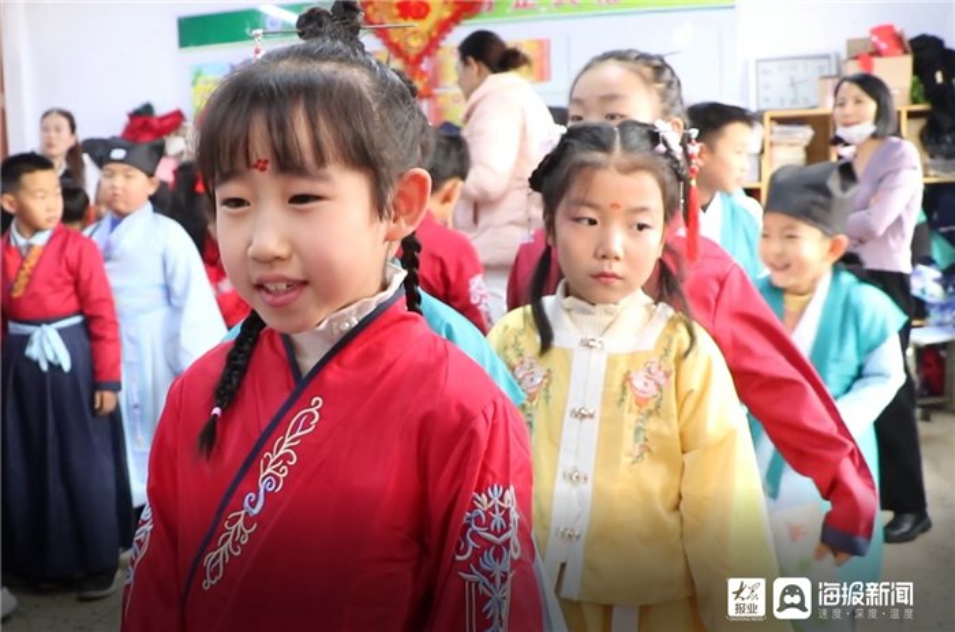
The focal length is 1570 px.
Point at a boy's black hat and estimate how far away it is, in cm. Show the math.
Location: (815, 194)
Edges: (770, 189), (851, 198)
Size in the image = √((851 − 770)² + (198 − 189)²) = 81 px
True size ≈ 18.2 cm
Distance = focal length × true size ÷ size in the image = 1570 × 18.2 ÷ 81 = 352.8 cm
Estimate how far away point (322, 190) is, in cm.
232.4
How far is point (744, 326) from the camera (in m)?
3.003
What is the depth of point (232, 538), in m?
2.424
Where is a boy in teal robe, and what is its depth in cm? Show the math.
Location: (828, 343)
Edges: (820, 167), (832, 625)
Size in the image = √((832 − 820)² + (625 − 167)²) = 458 px
True size ≈ 102.7 cm
Distance = focal length × true size ÷ size in the image = 1570 × 102.7 ÷ 458 = 352.1 cm
